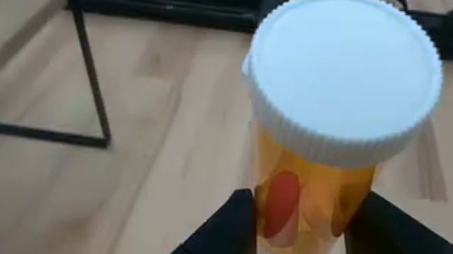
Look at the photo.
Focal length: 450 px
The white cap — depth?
Around 5.9cm.
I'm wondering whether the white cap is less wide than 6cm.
Yes
